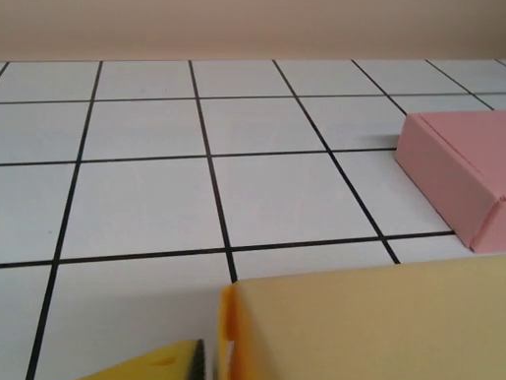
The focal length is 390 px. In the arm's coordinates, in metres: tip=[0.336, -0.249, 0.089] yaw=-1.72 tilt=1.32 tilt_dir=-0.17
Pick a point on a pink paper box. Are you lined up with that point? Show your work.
Pink paper box: pixel (473, 160)
Spot straight below the gripper: below the picture
Offset right in the picture ≈ 0.159 m
Offset up in the picture ≈ 0.158 m
Picture right, in the arm's axes = (cos(yaw), sin(yaw)) = (cos(-1.72), sin(-1.72)) = (-0.149, -0.989)
Picture up, in the arm's axes = (-sin(yaw), cos(yaw)) = (0.989, -0.149)
Move = offset right · picture right + offset up · picture up = 0.159 · (-0.149, -0.989) + 0.158 · (0.989, -0.149) = (0.133, -0.181) m
New position = tip + move = (0.336, -0.249) + (0.133, -0.181) = (0.469, -0.430) m
Length of the move = √(0.133² + (-0.181)²) = 0.225 m
Lined up (within 0.02 m)? 0.225 ≥ 0.02, so no
